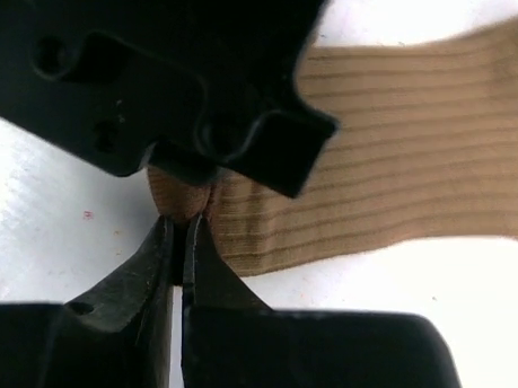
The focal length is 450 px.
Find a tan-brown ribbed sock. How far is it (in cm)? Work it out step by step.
Location: (439, 151)
Opposite edges: (346, 48), (362, 250)
Apparent span = √((362 − 346)² + (250 − 48)²) = 203 px
Actual span ≈ 7.6 cm
Depth = focal length × actual span / apparent span = 450 × 7.6 / 203 = 16.8 cm
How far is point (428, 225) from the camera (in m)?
0.17
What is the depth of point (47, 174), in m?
0.15
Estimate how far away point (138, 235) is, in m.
0.15
